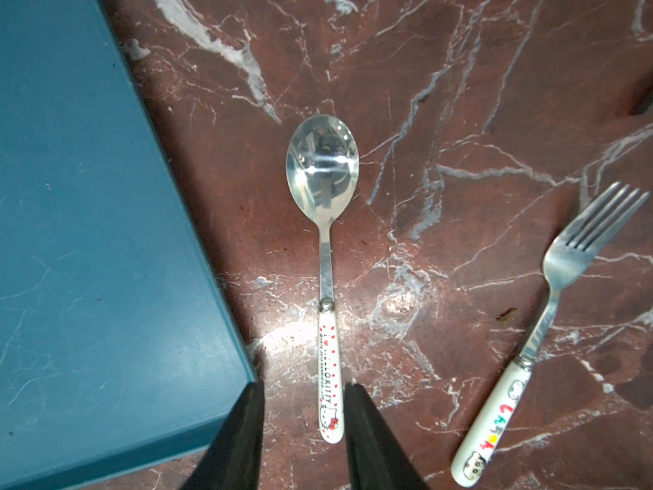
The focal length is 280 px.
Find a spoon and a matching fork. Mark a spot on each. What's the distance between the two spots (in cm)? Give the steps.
Spoon: at (323, 165), depth ~ 12.4 cm
Matching fork: at (595, 225), depth ~ 14.2 cm
Offset across the image ~ 14.4 cm
Depth offset = 14.2 - 12.4 = 1.8 cm
Total distance = sqrt(offset across the image**2 + depth offset**2) = sqrt(14.4**2 + 1.8**2) = 14.5 cm
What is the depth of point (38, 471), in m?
0.19
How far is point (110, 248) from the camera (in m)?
0.16
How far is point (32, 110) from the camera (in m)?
0.14
